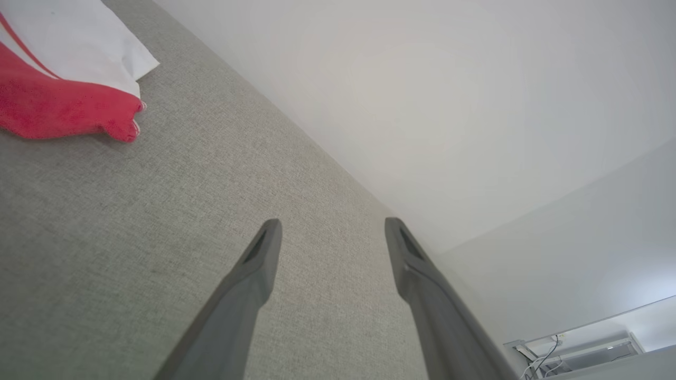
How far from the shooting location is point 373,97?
53.7 cm

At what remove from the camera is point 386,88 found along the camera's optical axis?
52.3 cm

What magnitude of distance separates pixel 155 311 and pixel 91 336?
3.0cm

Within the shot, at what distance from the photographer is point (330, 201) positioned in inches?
12.93

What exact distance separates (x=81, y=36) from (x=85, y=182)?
99 millimetres

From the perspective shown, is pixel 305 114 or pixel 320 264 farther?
pixel 305 114

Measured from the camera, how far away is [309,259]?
0.808 feet

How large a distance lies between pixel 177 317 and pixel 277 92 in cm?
46.8

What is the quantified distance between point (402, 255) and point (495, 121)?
0.598m

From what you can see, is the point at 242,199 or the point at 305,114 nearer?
the point at 242,199

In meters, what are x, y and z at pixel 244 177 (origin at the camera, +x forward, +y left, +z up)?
(0.247, 0.087, 0.005)

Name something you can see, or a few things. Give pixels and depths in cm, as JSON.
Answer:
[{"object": "garment", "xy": [63, 74], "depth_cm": 14.6}]

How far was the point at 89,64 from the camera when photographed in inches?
6.33

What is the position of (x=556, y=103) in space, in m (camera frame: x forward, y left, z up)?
(0.524, -0.456, 0.164)

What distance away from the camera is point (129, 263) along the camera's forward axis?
15.1 centimetres

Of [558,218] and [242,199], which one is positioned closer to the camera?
[242,199]

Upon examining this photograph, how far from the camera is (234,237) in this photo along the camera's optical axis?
0.670ft

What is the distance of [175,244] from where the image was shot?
0.173 meters
